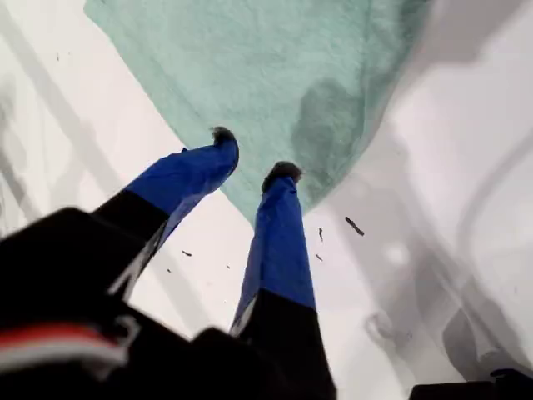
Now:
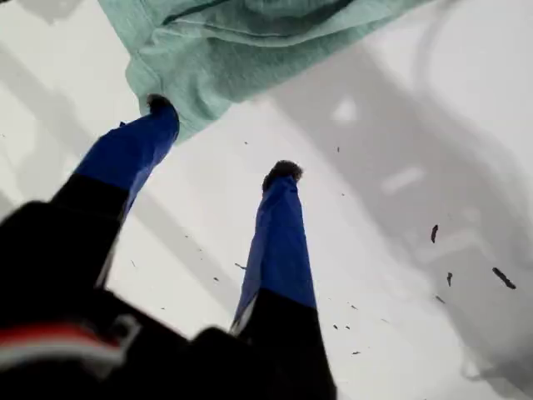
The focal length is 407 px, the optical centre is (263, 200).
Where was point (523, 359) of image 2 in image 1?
[386, 315]
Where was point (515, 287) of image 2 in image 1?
[365, 235]
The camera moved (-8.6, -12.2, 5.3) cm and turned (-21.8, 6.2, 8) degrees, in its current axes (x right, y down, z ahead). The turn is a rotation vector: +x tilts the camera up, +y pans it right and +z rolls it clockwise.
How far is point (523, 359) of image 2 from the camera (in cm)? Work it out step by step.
Same point in image 1: (386, 315)
Lens distortion: small
With the camera's turn undone = (386, 315) rotated by (21.8, -6.2, -8) degrees = (340, 142)
Parallax in y = 142 - 359 = -217 px
Pixels from centre = 142 - 200 = -58 px
Depth = (focal length * move down - pixels from centre * move ahead) / parallax = (407 * (-12.2) - (-58) * 5.3) / (-217) = (-4965.4 - (-307.4)) / (-217) = -4658 / (-217) = 21.5 cm
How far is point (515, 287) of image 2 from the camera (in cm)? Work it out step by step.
Same point in image 1: (365, 235)
Lens distortion: small
With the camera's turn undone = (365, 235) rotated by (21.8, -6.2, -8) degrees = (315, 66)
Parallax in y = 66 - 287 = -221 px
Pixels from centre = 66 - 200 = -134 px
Depth = (focal length * move down - pixels from centre * move ahead) / parallax = (407 * (-12.2) - (-134) * 5.3) / (-221) = (-4965.4 - (-710.2)) / (-221) = -4255.2 / (-221) = 19.3 cm
